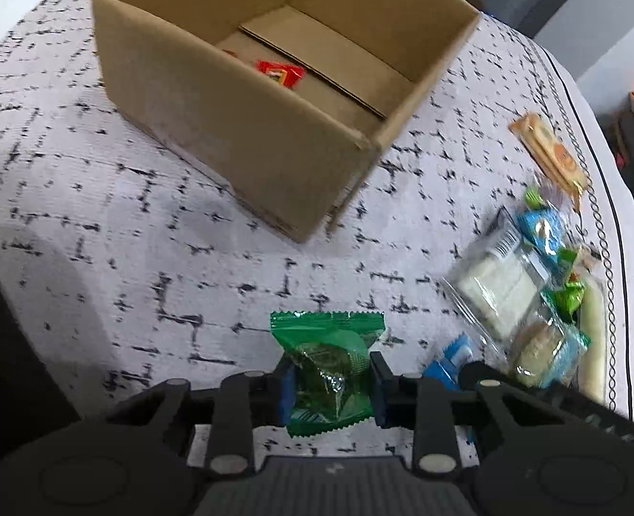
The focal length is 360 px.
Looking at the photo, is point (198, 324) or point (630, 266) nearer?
point (198, 324)

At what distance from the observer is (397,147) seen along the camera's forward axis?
250mm

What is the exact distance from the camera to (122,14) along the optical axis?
0.354ft

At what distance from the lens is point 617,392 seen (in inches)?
9.02

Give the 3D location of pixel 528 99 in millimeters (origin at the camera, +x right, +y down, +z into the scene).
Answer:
(241, -187, 329)

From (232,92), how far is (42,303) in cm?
14.4

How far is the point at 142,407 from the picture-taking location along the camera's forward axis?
7.7 centimetres

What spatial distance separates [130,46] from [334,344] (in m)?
0.156

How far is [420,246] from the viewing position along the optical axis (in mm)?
220

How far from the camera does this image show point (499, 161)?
0.266 metres

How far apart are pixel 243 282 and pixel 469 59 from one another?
0.338 m

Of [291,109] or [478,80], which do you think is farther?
[478,80]

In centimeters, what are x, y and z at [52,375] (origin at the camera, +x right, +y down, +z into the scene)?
(-13.7, 5.8, 13.8)

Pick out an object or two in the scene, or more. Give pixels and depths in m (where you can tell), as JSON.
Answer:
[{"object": "red packet", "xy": [279, 73]}, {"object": "green snack packet", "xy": [328, 366], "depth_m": 0.123}, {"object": "open cardboard box", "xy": [260, 113], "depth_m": 0.122}]

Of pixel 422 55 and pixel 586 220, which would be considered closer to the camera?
pixel 422 55

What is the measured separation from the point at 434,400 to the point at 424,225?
0.161 meters

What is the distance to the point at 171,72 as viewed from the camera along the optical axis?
0.127 metres

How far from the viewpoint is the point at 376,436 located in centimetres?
17.4
